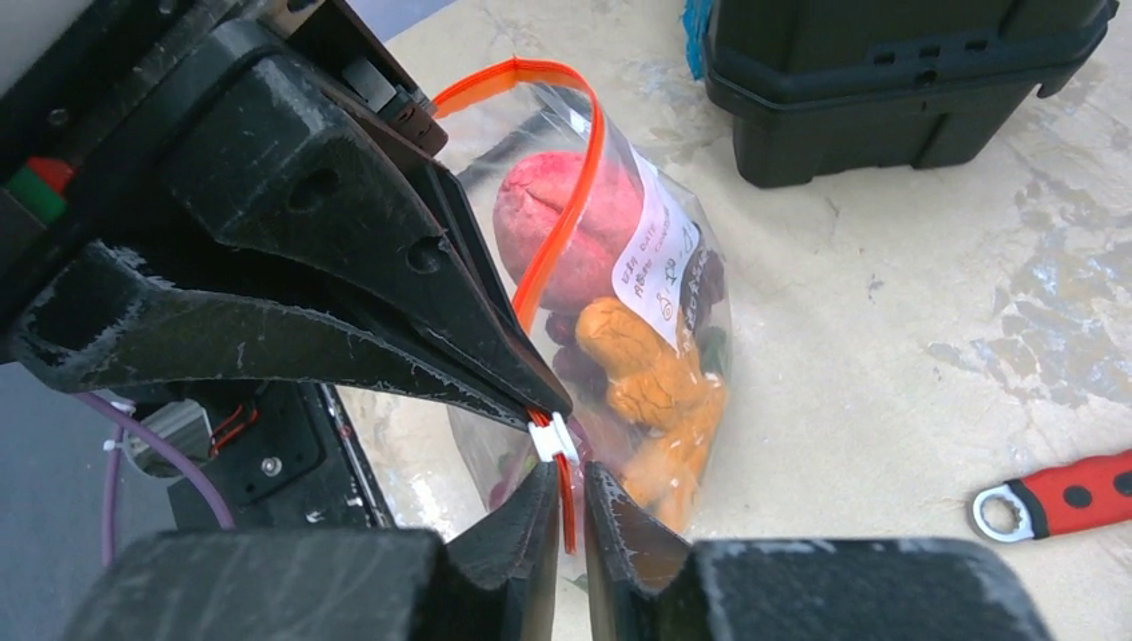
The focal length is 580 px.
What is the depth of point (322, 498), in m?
0.410
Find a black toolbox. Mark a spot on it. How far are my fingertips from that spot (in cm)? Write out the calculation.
Where the fingertips would meet: pixel (567, 470), depth ≈ 14.6 cm
Black toolbox: pixel (859, 83), depth ≈ 32.9 cm
Forward = object depth - fingertip depth = 32.9 - 14.6 = 18.3 cm
Right of the fingertips ≈ 16.4 cm
Down from the fingertips ≈ -17.6 cm
Straight-line distance = √(forward² + right² + down²) = √(18.3² + 16.4² + (-17.6)²) = 30.2 cm
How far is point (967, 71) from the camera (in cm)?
32.2
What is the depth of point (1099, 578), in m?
0.320
